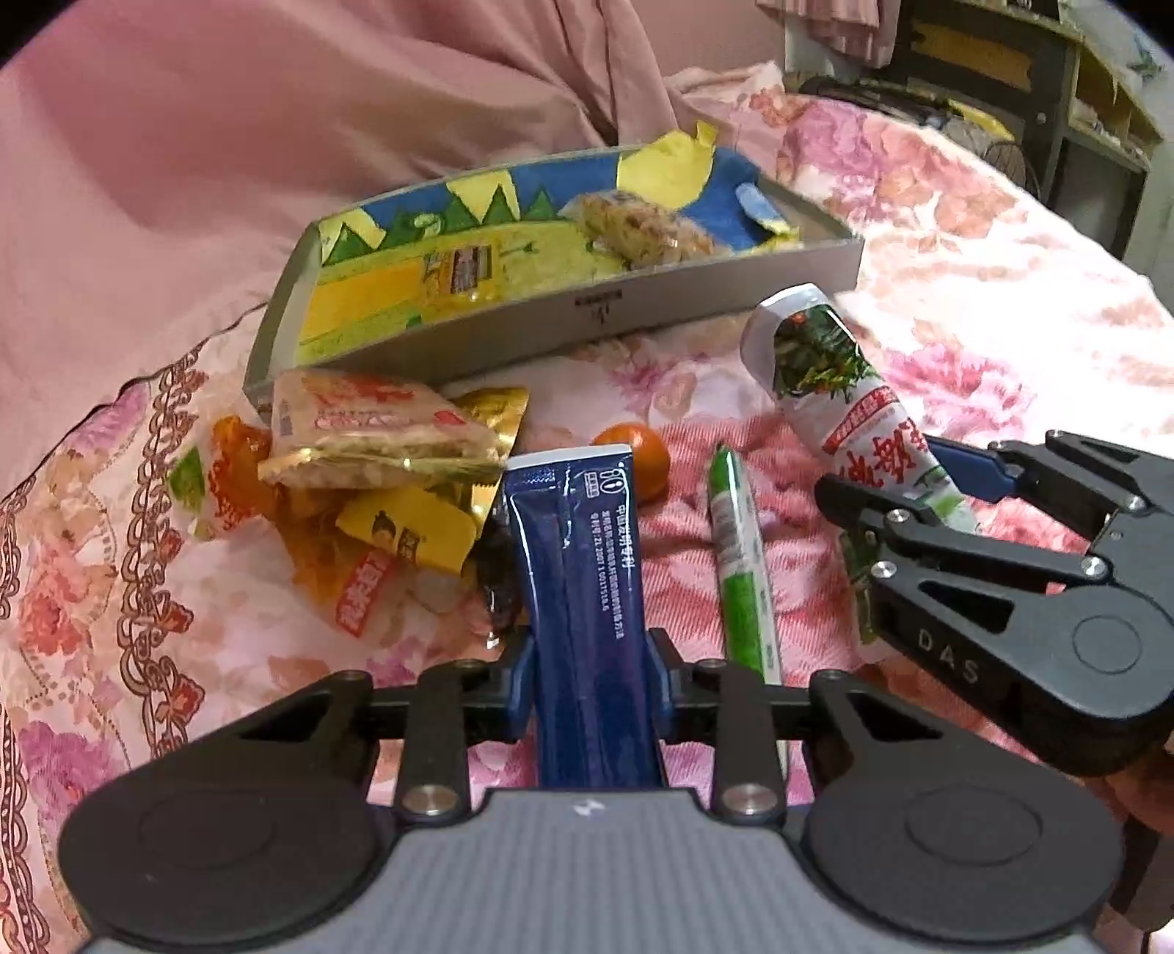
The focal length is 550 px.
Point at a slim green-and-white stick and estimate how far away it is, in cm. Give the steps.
Location: (742, 566)
Opposite edges: (717, 569), (765, 562)
Size in pixels = √((765 − 717)² + (569 − 562)²) = 49 px
Physical size ≈ 1.8 cm
Depth = focal length × physical size ÷ size in pixels = 550 × 1.8 ÷ 49 = 20.2 cm
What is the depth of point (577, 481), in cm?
16.3
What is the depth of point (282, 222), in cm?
37.6
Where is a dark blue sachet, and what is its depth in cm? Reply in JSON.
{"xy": [588, 588], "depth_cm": 14.8}
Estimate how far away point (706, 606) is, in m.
0.192
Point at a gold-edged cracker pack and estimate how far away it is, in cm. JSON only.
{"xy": [367, 434], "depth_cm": 17.6}
